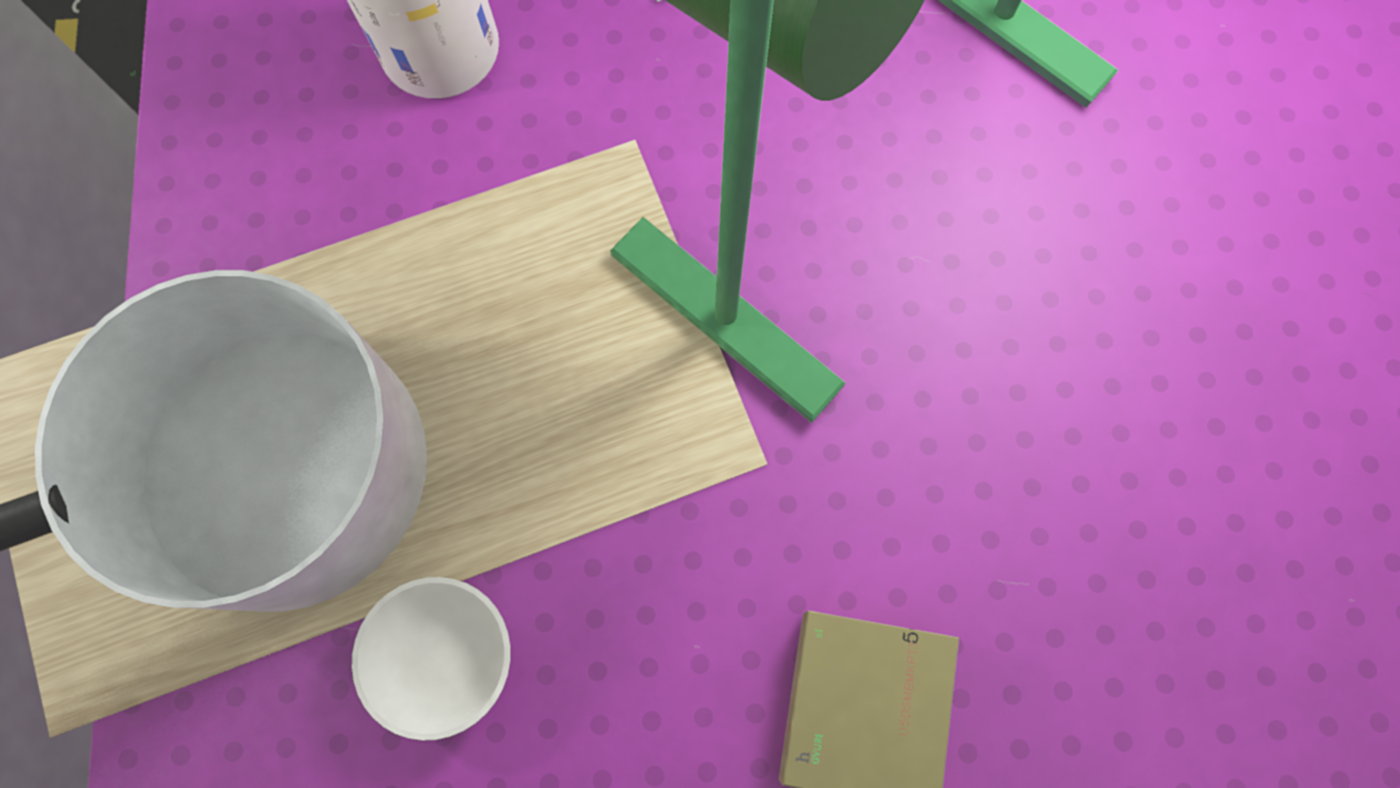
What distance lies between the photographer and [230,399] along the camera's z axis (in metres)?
0.603

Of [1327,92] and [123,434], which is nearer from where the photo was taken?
[123,434]

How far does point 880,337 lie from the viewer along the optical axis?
620 millimetres

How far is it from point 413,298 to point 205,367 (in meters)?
0.127

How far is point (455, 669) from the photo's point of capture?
56.5 cm

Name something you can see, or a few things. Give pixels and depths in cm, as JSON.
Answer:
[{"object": "box", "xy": [868, 706], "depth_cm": 53.9}, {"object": "bowl", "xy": [431, 658], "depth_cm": 56.6}]

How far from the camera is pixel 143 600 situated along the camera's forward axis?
0.484 m

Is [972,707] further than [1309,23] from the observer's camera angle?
No

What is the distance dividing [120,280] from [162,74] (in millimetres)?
721

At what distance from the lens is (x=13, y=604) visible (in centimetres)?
103.5

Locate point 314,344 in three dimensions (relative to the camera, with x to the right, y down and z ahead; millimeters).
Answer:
(-230, -30, 612)

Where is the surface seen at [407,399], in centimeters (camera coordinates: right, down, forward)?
(-16.6, 0.3, 58.2)

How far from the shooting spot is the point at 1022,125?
65.6 centimetres

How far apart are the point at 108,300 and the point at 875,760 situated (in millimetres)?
1122

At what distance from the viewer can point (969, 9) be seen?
0.662 m

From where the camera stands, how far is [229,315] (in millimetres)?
573

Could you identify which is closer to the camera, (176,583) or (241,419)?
(176,583)

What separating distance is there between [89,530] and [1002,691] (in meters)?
0.488
